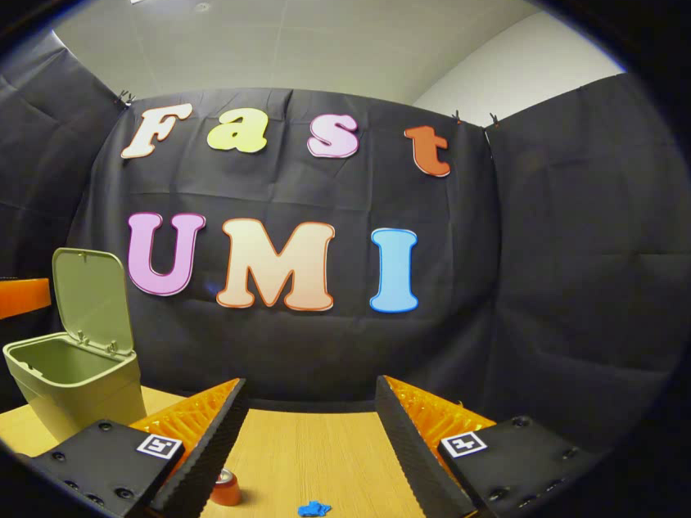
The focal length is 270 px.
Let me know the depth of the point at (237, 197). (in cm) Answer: It's about 84.4 cm away.
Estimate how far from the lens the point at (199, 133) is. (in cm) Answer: Depth: 85.8 cm.
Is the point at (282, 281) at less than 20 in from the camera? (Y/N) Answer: N.
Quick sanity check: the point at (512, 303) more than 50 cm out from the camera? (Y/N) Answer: Y.
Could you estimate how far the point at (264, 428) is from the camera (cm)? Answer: Depth: 52.3 cm.
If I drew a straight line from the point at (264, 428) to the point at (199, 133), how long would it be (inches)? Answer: Around 46.4 in.
